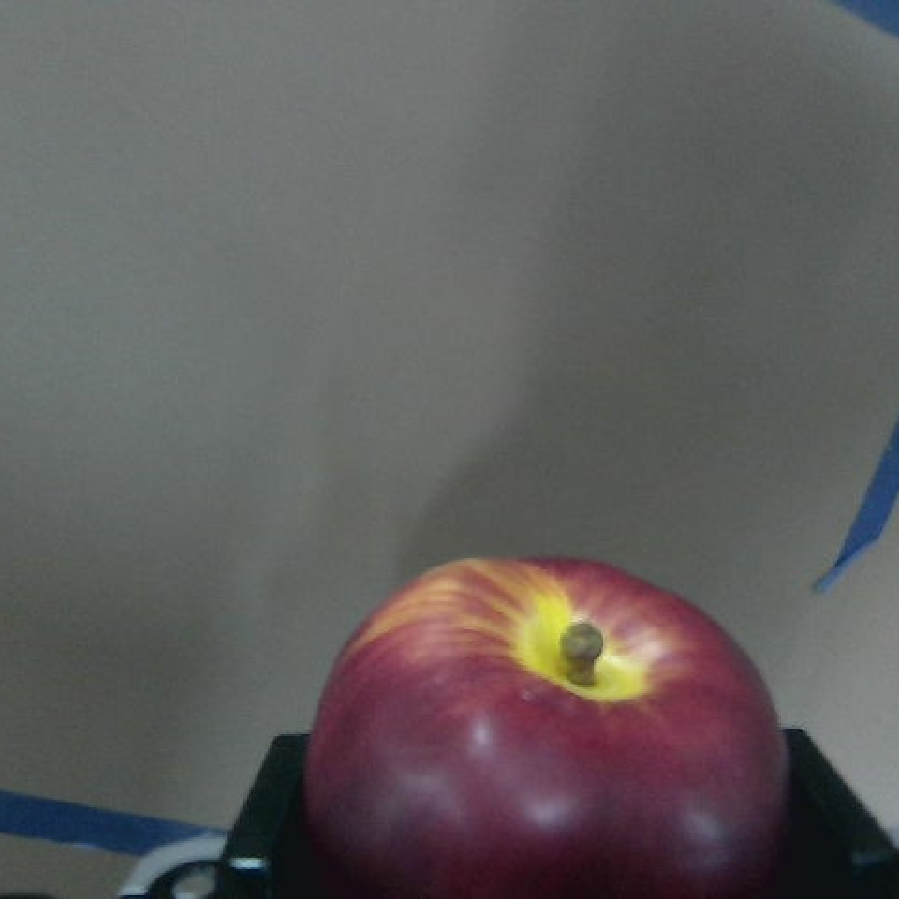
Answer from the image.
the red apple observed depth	11.9 cm
